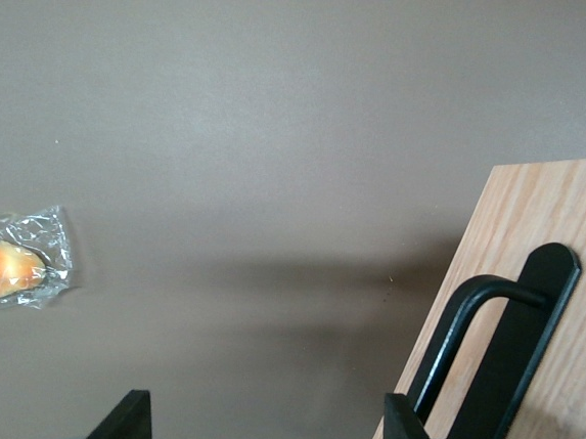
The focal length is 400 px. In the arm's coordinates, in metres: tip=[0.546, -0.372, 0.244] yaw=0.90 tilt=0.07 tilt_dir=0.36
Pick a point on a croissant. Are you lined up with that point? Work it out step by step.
Croissant: pixel (0, 268)
Where the gripper would land: (266, 255)
Offset right in the image ~ -0.242 m
Offset up in the image ~ 0.001 m
Image right, in the arm's axes = (cos(yaw), sin(yaw)) = (cos(0.90), sin(0.90)) = (0.622, 0.783)
Image up, in the arm's axes = (-sin(yaw), cos(yaw)) = (-0.783, 0.622)
Move = offset right * image right + offset up * image up = -0.242 * (0.622, 0.783) + 0.001 * (-0.783, 0.622) = (-0.151, -0.189) m
New position = tip + move = (0.546, -0.372) + (-0.151, -0.189) = (0.395, -0.561) m
Length of the move = sqrt((-0.151)**2 + (-0.189)**2) = 0.242 m
Lined up (within 0.02 m)? 0.242 >= 0.02, so no
